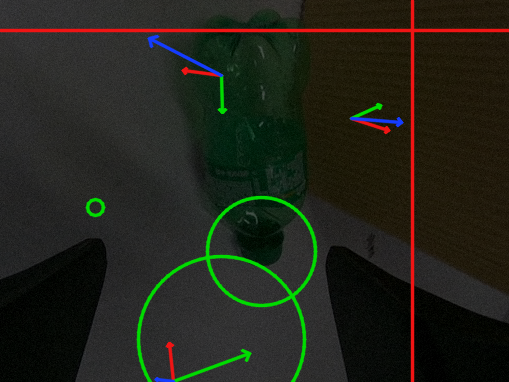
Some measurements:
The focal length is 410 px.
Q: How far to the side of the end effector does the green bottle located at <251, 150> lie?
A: Right by 0.6 inches
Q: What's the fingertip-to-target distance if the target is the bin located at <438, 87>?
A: 5.3 inches
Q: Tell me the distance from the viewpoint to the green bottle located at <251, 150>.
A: 8.3 inches
